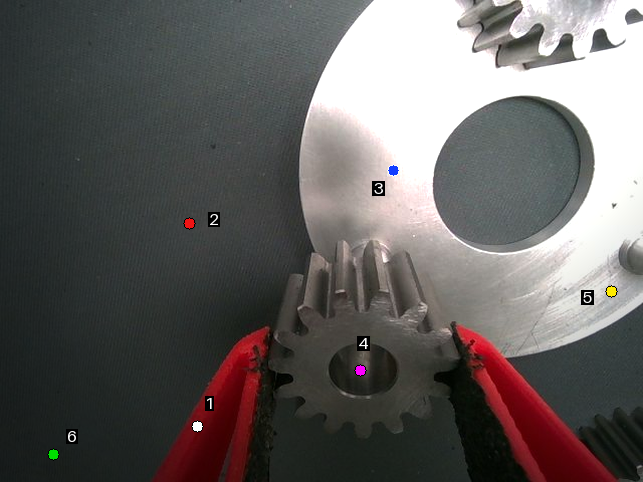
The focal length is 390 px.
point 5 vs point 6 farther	point 6
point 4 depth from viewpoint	94 mm
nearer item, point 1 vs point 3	point 1
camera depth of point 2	140 mm
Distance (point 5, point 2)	153 mm
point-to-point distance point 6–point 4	173 mm
